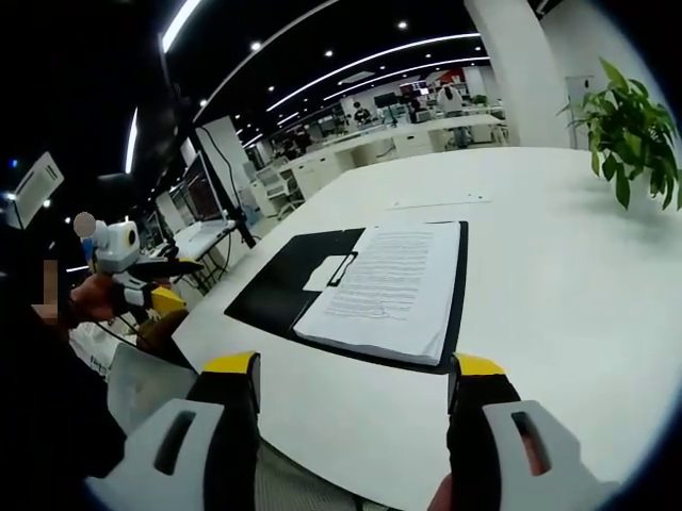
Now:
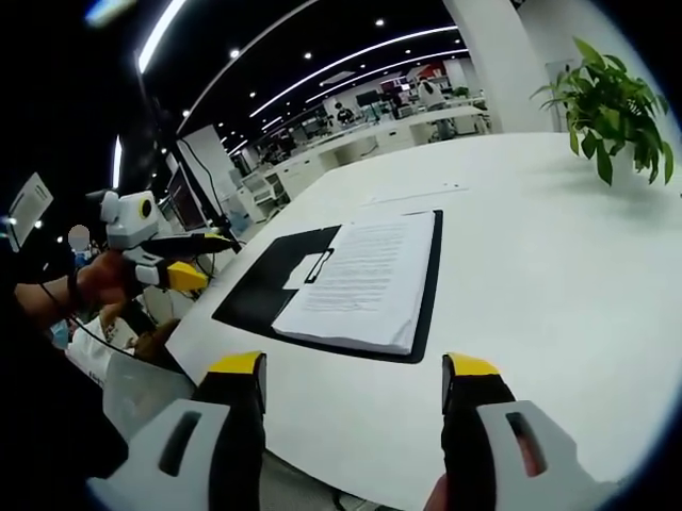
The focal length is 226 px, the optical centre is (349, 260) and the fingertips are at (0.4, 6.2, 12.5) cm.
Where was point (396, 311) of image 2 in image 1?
[426, 322]
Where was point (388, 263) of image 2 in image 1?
[415, 272]
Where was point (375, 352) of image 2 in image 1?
[404, 362]
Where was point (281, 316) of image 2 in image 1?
[303, 319]
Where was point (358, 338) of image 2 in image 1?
[387, 346]
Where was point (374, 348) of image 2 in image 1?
[404, 358]
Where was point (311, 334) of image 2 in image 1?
[336, 340]
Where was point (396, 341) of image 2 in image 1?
[427, 352]
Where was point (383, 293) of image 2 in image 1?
[411, 302]
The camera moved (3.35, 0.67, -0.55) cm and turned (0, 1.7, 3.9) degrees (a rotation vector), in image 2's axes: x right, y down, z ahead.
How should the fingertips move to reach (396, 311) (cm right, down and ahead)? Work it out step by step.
Same point in image 1: (426, 322)
Lens distortion: too large to triangulate
Depth ≈ 26.7 cm
Right of the camera ≈ 5.8 cm
Down from the camera ≈ 6.3 cm
From the fingertips = (right, down, depth) − fingertips = (5.8, 6.3, 26.7) − (0.4, 6.2, 12.5) = (5.4, 0.1, 14.2) cm
Between the fingers? no
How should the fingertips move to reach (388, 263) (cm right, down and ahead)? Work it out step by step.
Same point in image 1: (415, 272)
Lens distortion: too large to triangulate
Depth ≈ 35.0 cm
Right of the camera = (x − centre x) × depth ÷ focal length = (388 − 349) × 35.0 ÷ 226 = 6.0 cm
Down from the camera = (y − centre y) × depth ÷ focal length = (263 − 260) × 35.0 ÷ 226 = 0.5 cm
From the fingertips = (right, down, depth) − fingertips = (6.0, 0.5, 35.0) − (0.4, 6.2, 12.5) = (5.6, -5.7, 22.5) cm
Between the fingers? no
